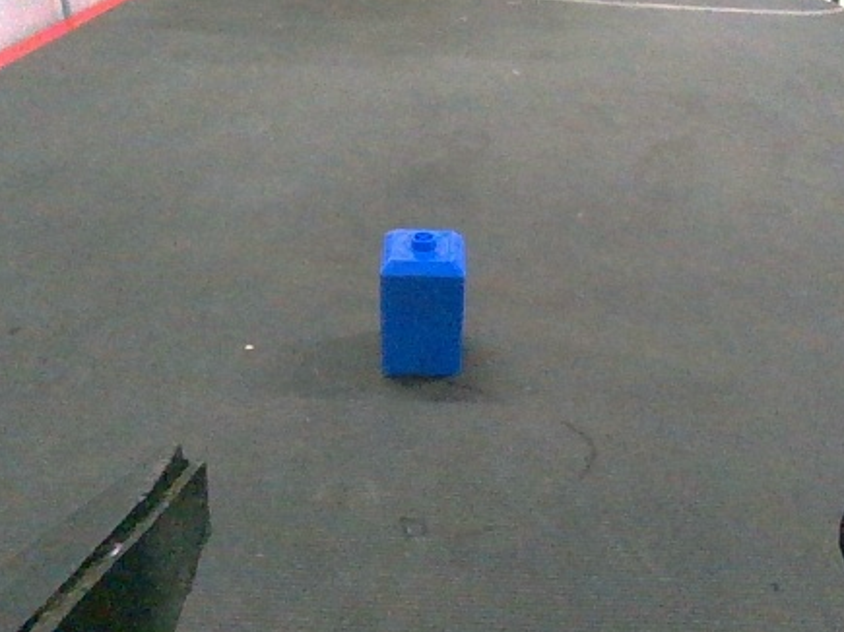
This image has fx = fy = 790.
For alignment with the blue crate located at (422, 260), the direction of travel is left.
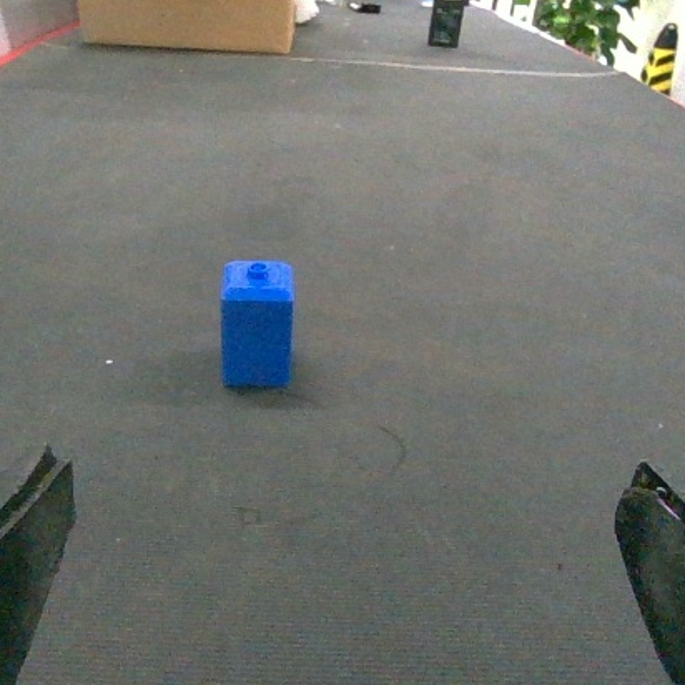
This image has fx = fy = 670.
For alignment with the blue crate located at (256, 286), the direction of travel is left.
